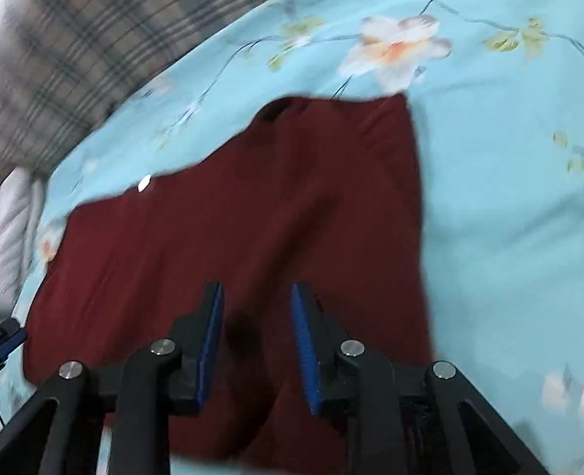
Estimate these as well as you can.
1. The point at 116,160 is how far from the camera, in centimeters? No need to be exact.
38 centimeters
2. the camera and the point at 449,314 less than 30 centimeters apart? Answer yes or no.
Yes
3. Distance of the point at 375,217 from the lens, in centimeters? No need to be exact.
15 centimeters
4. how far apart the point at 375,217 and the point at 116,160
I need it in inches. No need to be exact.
15 inches
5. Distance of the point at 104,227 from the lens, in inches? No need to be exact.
10 inches
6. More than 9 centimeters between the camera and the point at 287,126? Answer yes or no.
Yes
